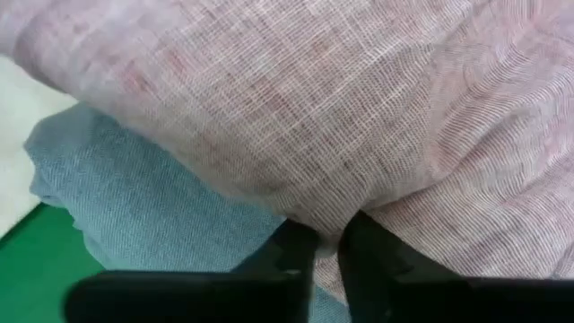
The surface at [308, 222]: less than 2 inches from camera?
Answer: no
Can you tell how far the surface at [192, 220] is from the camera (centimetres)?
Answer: 12.3 centimetres, roughly.
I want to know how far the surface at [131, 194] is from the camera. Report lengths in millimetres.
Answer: Estimated at 119 millimetres.
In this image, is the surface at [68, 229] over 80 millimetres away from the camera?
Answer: yes
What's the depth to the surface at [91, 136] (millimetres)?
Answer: Roughly 118 millimetres from the viewpoint.
